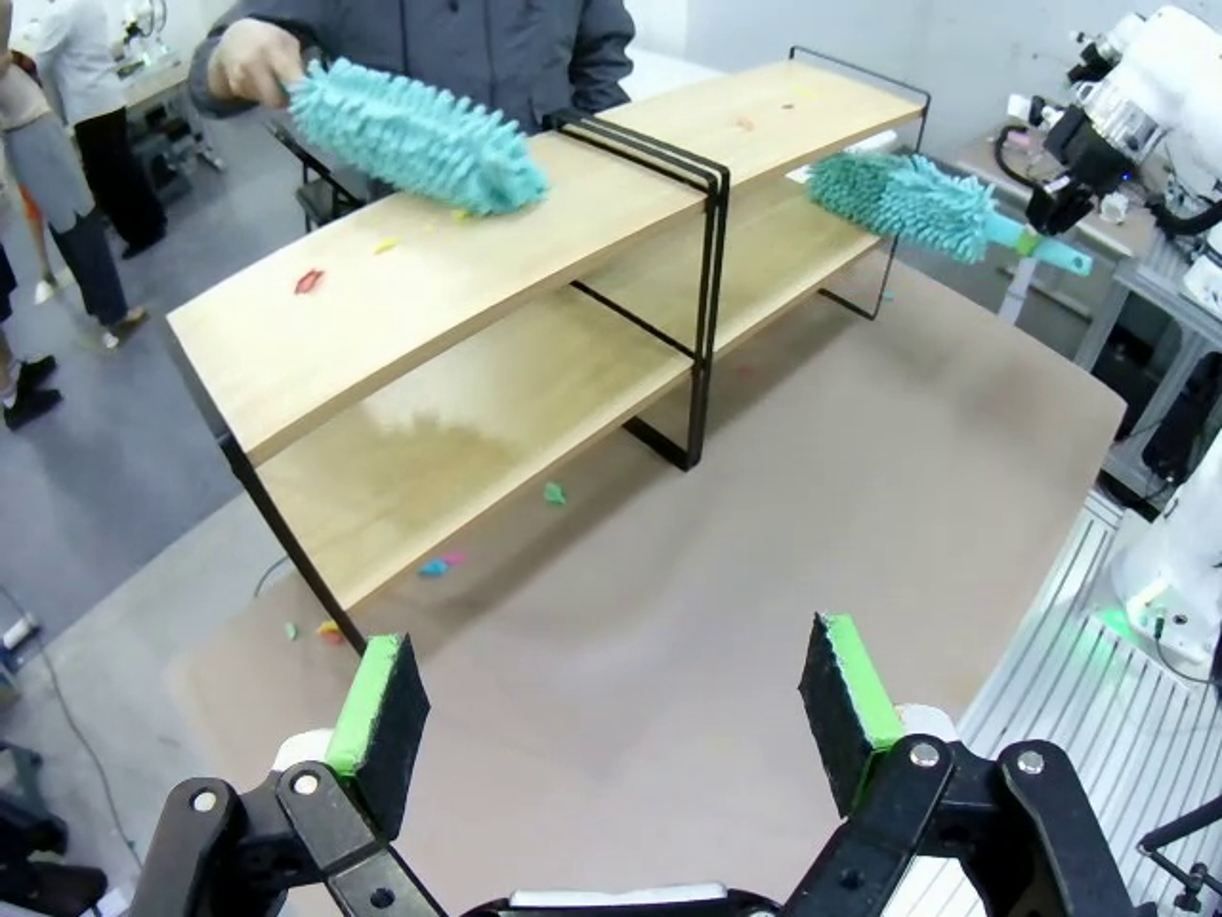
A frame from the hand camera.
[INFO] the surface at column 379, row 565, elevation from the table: 16 cm
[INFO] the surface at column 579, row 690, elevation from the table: 0 cm
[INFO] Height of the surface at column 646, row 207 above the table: 34 cm
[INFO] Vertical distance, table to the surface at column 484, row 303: 34 cm
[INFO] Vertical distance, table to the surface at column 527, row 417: 16 cm
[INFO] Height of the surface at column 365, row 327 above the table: 34 cm
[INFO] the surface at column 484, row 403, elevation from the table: 16 cm
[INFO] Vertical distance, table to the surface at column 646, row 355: 16 cm
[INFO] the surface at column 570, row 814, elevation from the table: 0 cm
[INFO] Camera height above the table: 61 cm
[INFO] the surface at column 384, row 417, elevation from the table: 16 cm
